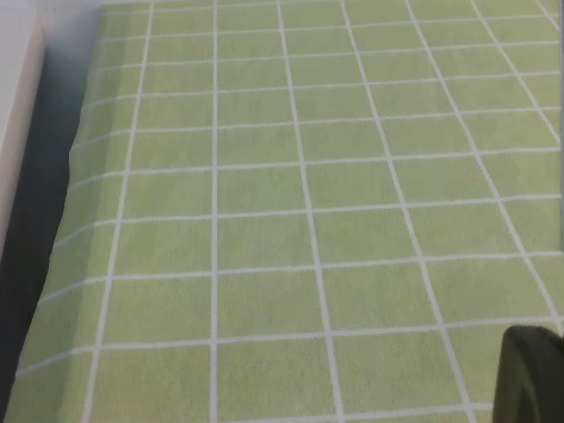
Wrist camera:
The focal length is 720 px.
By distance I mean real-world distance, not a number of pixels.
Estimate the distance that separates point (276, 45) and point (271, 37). Roughly 1.3 cm in a straight line.
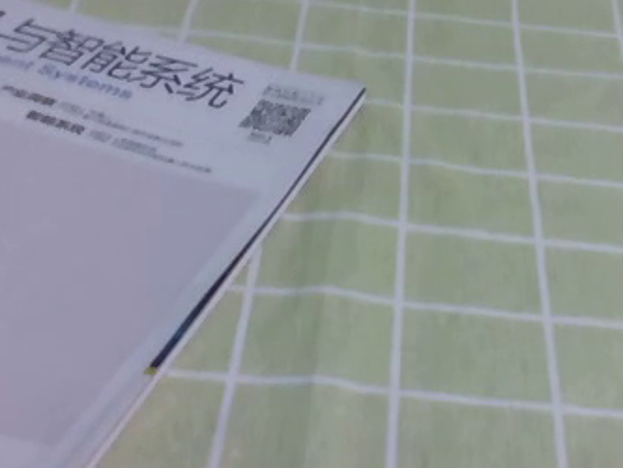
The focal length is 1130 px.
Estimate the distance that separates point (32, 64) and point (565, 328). Roughly 23.1 cm in a straight line.
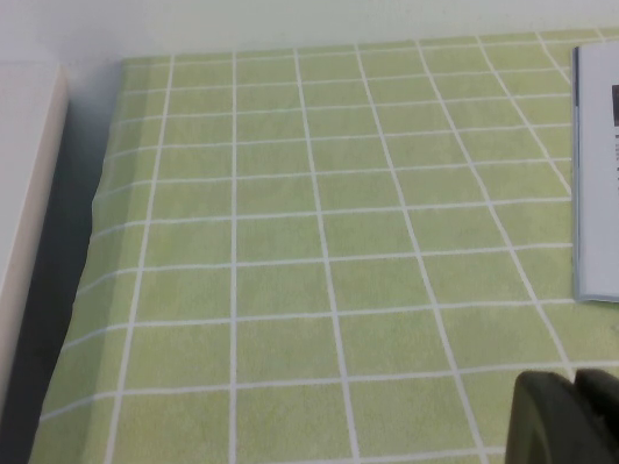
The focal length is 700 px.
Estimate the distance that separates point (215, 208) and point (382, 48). Roughly 23.6 cm in a straight line.
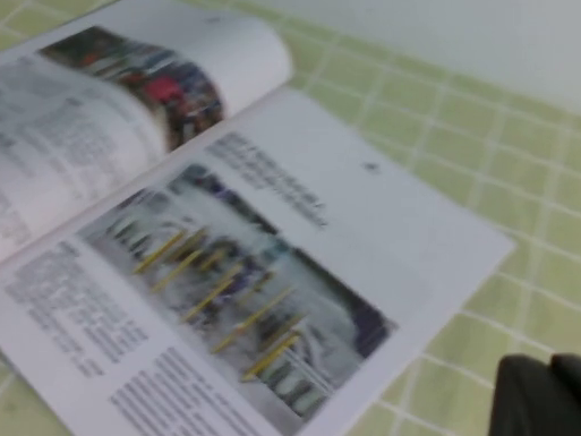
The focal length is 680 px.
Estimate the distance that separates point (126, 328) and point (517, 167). Roughly 30.3 cm in a straight line.
